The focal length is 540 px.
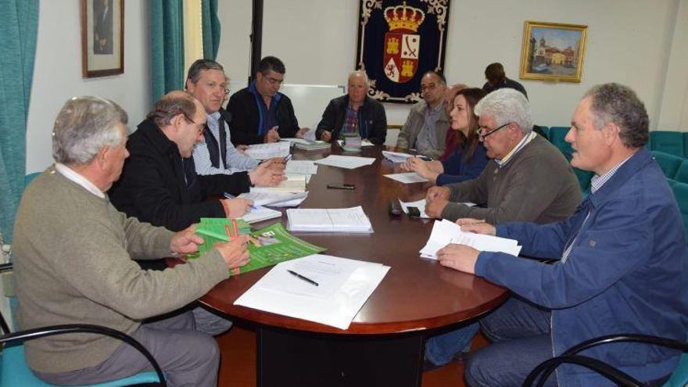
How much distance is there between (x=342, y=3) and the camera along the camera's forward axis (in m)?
6.30

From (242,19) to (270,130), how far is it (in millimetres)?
2449

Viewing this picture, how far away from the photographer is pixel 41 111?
220 centimetres

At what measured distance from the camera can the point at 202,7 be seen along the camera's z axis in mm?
4809

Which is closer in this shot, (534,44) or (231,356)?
(231,356)

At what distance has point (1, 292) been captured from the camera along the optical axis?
1933mm

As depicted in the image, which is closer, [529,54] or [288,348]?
[288,348]

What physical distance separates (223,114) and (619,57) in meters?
5.70

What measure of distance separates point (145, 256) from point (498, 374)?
1.20 m

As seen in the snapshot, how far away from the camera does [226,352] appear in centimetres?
265

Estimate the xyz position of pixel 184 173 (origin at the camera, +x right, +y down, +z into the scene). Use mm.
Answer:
(-672, -86, 2275)

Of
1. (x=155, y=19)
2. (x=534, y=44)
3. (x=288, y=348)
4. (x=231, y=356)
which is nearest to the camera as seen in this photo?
(x=288, y=348)

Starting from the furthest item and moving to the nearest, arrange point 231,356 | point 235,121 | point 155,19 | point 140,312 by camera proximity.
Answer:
point 235,121 → point 155,19 → point 231,356 → point 140,312

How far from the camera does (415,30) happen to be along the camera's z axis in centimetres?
642

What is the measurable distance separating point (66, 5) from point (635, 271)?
8.09 feet

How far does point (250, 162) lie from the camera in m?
3.25

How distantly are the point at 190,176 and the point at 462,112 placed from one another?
1.50 metres

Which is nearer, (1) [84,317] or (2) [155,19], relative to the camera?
(1) [84,317]

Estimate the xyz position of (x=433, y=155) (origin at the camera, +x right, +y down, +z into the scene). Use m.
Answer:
(0.70, -0.30, 4.22)

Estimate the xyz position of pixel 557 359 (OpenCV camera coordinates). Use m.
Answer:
(0.56, 0.44, 1.42)

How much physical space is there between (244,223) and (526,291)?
92cm

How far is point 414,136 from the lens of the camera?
4805mm

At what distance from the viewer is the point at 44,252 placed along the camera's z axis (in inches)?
52.9
